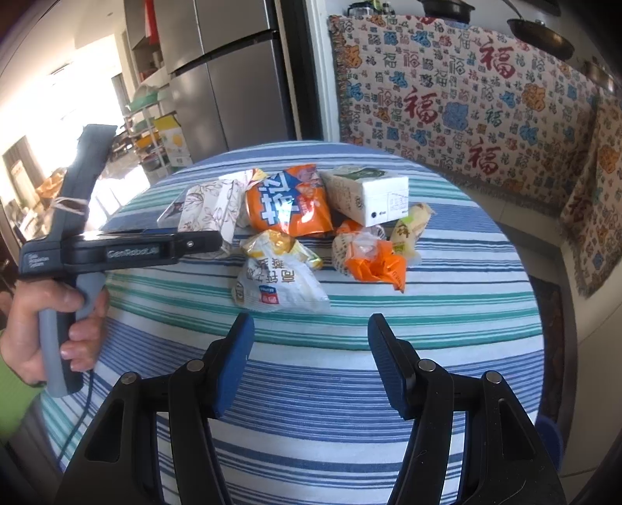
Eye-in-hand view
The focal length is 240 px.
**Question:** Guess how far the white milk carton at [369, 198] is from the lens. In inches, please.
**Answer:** Approximately 7.1 inches.

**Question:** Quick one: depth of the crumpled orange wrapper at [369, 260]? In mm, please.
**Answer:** Looks like 151 millimeters.

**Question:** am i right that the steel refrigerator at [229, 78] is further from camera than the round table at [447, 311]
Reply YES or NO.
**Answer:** YES

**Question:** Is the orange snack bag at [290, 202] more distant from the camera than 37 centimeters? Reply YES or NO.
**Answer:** NO

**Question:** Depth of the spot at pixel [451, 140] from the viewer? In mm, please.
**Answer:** It's 624 millimeters away.

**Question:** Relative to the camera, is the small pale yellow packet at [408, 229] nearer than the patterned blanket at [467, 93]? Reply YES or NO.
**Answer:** YES

